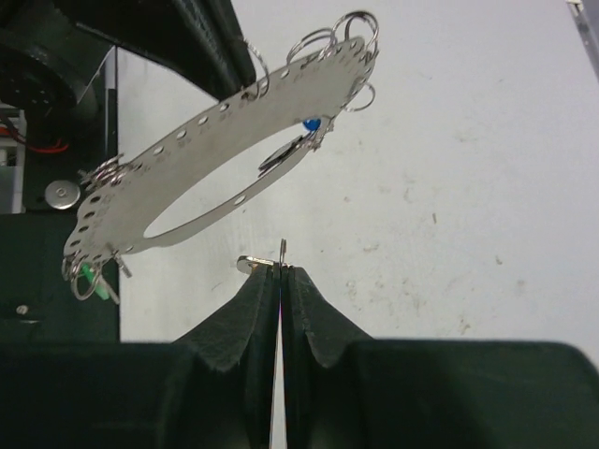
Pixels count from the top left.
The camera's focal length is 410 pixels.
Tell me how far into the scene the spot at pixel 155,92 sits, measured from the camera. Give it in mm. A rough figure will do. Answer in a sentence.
From the lens, the spot at pixel 155,92 is about 435mm away.
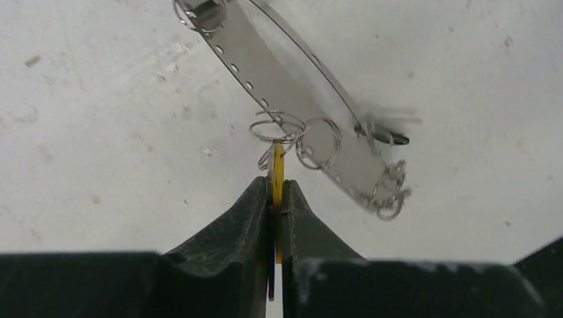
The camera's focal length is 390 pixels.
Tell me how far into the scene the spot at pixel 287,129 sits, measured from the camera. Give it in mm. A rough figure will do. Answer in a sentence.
From the lens, the spot at pixel 287,129 is about 289mm away.
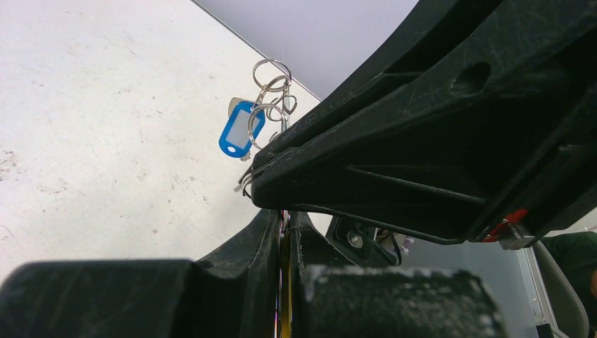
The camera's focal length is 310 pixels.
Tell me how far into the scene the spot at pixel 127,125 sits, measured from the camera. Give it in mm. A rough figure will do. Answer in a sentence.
From the lens, the spot at pixel 127,125 is about 406mm away.
